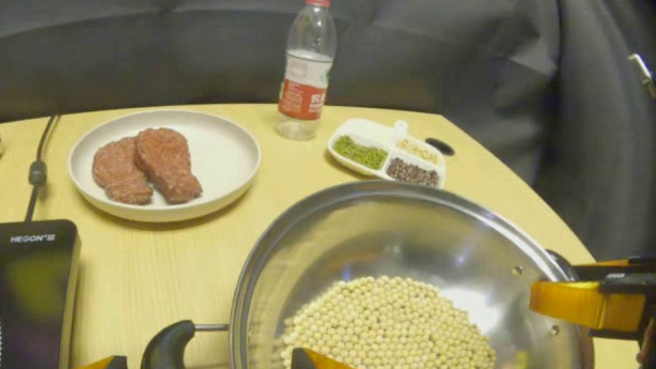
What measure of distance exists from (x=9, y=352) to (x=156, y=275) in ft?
0.477

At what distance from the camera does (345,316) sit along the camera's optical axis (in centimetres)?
24.0

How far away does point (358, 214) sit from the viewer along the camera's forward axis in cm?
26.4

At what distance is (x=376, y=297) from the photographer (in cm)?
26.3

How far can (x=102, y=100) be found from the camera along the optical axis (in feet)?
1.487

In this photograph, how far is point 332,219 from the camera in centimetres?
24.8

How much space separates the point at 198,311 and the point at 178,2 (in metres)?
0.489

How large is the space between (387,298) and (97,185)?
312 mm

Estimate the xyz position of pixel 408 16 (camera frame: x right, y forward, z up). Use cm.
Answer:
(19.4, 60.2, 37.1)

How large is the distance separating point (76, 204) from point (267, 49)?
0.425 meters

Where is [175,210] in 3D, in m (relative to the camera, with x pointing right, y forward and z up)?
(-0.130, 0.272, -0.025)

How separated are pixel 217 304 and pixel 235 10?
0.490 metres

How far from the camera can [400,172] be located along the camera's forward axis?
1.476ft

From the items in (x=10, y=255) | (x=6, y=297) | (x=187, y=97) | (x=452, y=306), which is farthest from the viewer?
(x=187, y=97)

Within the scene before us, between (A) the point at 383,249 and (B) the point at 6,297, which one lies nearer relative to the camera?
(B) the point at 6,297

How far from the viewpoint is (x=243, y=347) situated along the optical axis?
13.1cm

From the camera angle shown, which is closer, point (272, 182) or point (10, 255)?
point (10, 255)

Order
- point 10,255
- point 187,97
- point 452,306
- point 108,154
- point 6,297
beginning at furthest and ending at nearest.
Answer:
1. point 187,97
2. point 108,154
3. point 452,306
4. point 10,255
5. point 6,297

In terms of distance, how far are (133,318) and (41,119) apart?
1.470 feet

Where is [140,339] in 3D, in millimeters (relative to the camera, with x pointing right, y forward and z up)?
(-124, 190, -125)

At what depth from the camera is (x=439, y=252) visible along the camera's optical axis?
0.963ft

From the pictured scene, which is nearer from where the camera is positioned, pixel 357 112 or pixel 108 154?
pixel 108 154

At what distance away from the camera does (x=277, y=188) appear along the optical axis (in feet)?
1.258
